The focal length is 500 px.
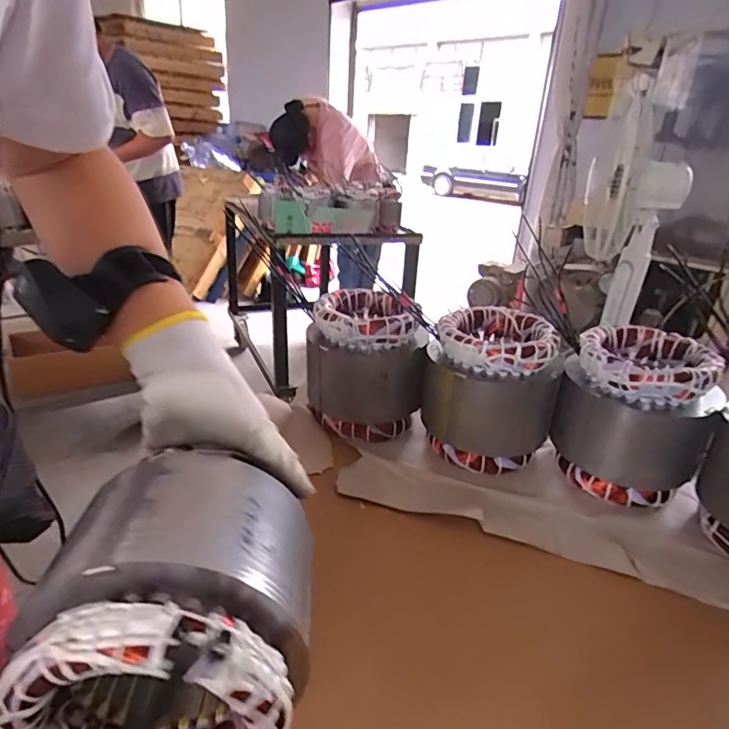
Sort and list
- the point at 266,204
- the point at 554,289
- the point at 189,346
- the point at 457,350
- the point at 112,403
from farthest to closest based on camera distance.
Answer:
the point at 554,289 → the point at 112,403 → the point at 266,204 → the point at 457,350 → the point at 189,346

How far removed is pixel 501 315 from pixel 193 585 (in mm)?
475

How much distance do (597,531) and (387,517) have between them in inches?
8.33

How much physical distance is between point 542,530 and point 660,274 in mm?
2515

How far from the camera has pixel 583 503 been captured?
0.545 metres

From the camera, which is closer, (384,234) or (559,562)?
(559,562)

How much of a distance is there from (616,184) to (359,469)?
1.131m

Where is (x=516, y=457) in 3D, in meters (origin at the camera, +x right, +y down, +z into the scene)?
(0.176, 0.108, 0.579)

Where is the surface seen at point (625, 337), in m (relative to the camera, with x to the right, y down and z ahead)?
(0.304, -0.031, 0.581)

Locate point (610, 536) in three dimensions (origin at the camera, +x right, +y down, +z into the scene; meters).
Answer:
(0.244, 0.171, 0.494)

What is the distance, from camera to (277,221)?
6.043 ft

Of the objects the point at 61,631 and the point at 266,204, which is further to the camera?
the point at 266,204

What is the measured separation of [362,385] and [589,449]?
10.02 inches

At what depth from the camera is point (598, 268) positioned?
2.274m

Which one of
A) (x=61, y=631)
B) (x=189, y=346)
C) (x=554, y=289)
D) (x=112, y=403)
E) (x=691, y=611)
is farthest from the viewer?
(x=554, y=289)

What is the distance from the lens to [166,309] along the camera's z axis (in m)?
0.348

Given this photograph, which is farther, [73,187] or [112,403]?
[112,403]

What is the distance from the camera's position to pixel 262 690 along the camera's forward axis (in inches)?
8.86

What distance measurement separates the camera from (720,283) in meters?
2.291

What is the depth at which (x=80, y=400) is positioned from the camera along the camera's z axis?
209.6 cm

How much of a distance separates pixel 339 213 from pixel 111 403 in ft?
4.221

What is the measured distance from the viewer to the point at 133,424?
7.116ft

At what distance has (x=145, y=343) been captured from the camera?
33.7 centimetres
